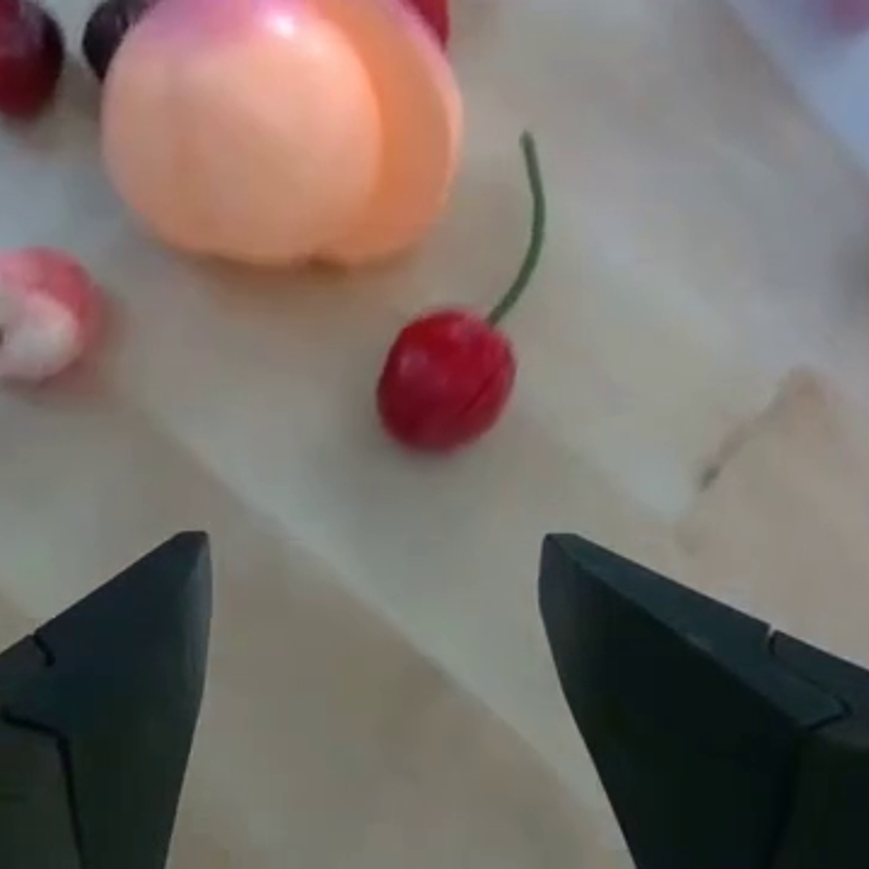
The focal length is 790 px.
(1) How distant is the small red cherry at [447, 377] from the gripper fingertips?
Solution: 4.3 centimeters
